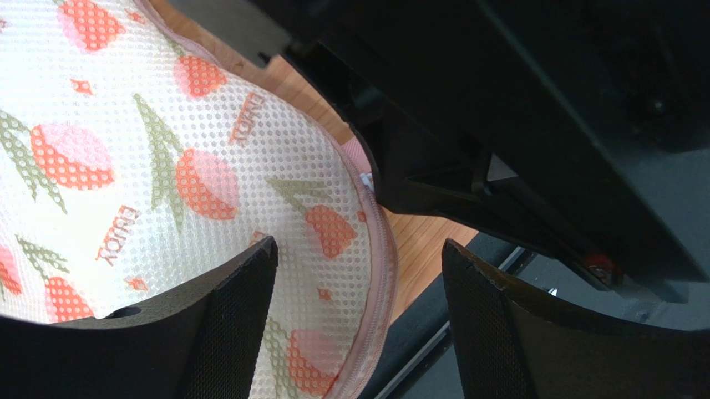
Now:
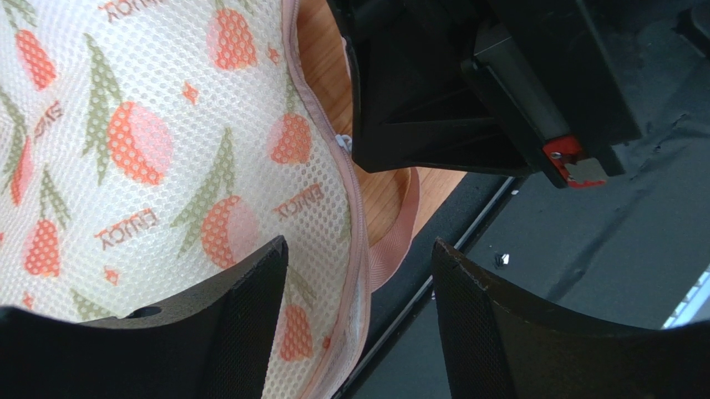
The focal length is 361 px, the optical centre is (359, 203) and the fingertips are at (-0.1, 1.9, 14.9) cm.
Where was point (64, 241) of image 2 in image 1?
[76, 282]
